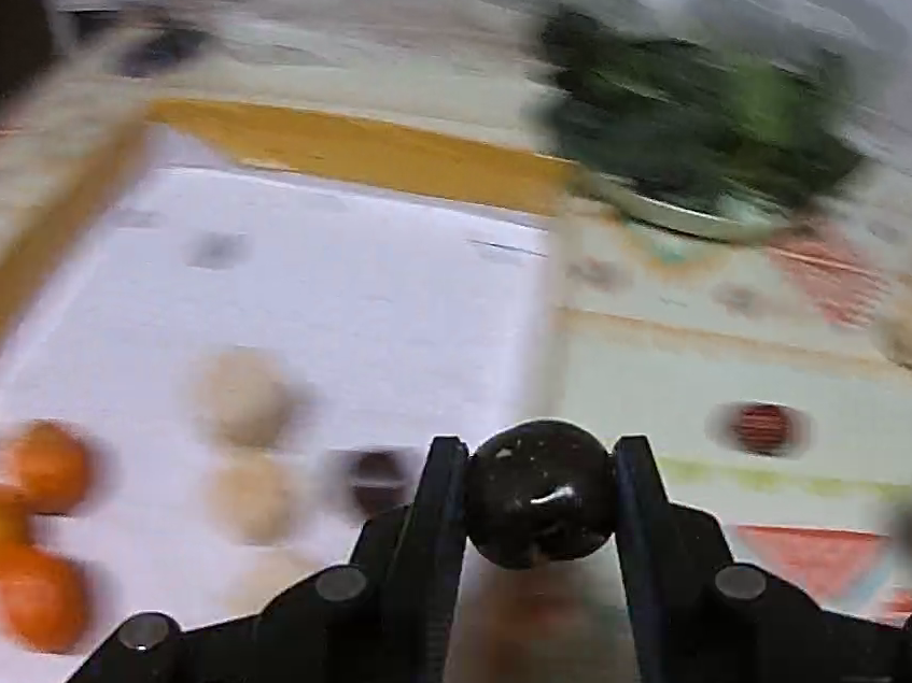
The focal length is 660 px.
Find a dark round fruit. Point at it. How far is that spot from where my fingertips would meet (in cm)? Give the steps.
Where the fingertips would meet: pixel (540, 457), depth ~ 13.1 cm
Dark round fruit: pixel (543, 509), depth ~ 10.7 cm
Forward = object depth - fingertip depth = 10.7 - 13.1 = -2.4 cm
Right of the fingertips ~ 0.1 cm
Down from the fingertips ~ 0.3 cm
Straight-line distance = sqrt(forward**2 + right**2 + down**2) = sqrt((-2.4)**2 + 0.1**2 + 0.3**2) = 2.4 cm
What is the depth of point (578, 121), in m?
0.35
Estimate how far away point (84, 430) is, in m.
0.20
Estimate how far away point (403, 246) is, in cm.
30.0
